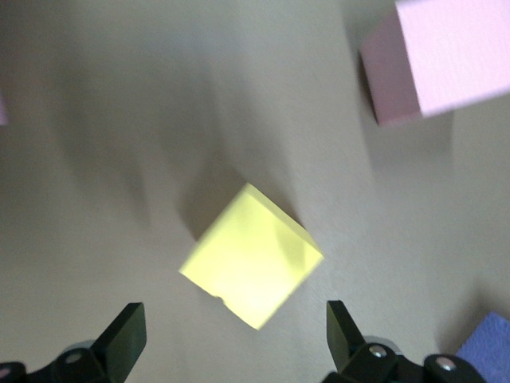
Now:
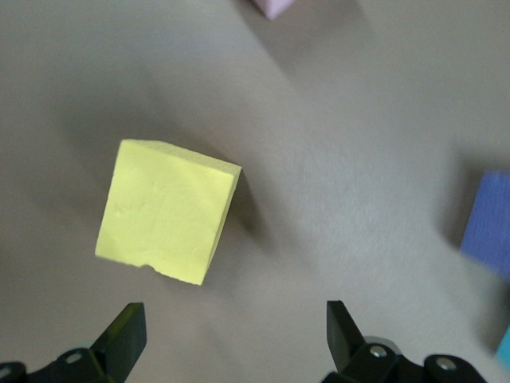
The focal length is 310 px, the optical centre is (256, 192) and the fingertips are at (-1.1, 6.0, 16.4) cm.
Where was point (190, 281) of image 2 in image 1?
[250, 325]
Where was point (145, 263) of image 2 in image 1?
[218, 296]
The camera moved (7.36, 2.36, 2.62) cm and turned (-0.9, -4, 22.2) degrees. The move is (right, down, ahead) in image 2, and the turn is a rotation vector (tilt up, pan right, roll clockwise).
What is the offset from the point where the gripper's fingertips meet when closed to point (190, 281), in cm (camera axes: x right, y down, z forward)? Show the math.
In image 1: (250, 325)
Lens distortion: small
Without the rotation = (250, 325) rotated by (0.9, 4, -22.2) degrees = (321, 309)
Disparity in x = 321 - 190 = 131 px
Pixels from centre = 321 - 256 = 65 px
Depth = (focal length * move right - pixels from centre * move ahead) / disparity = (310 * 7.36 - 65 * 2.62) / 131 = (2281.6 - 170.3) / 131 = 2111.3 / 131 = 16.1 cm
Right of the camera = (x - centre x) * depth / focal length = (190 - 256) * 16.1 / 310 = -3.4 cm
Down from the camera = (y - centre y) * depth / focal length = (281 - 192) * 16.1 / 310 = 4.6 cm
Offset = (right, down, depth) - fingertips = (-3.4, 4.6, 16.1) - (-1.1, 6.0, 16.4) = (-2.3, -1.4, -0.3) cm
If I closed now, would that point be between the fingertips? maybe
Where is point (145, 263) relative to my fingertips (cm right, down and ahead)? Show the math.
In image 1: (218, 296)
Lens distortion: small
Without the rotation = (218, 296) rotated by (0.9, 4, -22.2) degrees = (280, 293)
Disparity in x = 280 - 145 = 135 px
Pixels from centre = 280 - 256 = 24 px
Depth = (focal length * move right - pixels from centre * move ahead) / disparity = (310 * 7.36 - 24 * 2.62) / 135 = (2281.6 - 62.88) / 135 = 2218.72 / 135 = 16.4 cm
Right of the camera = (x - centre x) * depth / focal length = (145 - 256) * 16.4 / 310 = -5.9 cm
Down from the camera = (y - centre y) * depth / focal length = (263 - 192) * 16.4 / 310 = 3.8 cm
Offset = (right, down, depth) - fingertips = (-5.9, 3.8, 16.4) - (-1.1, 6.0, 16.4) = (-4.8, -2.2, 0.0) cm
If I closed now, would that point be between the fingertips? no
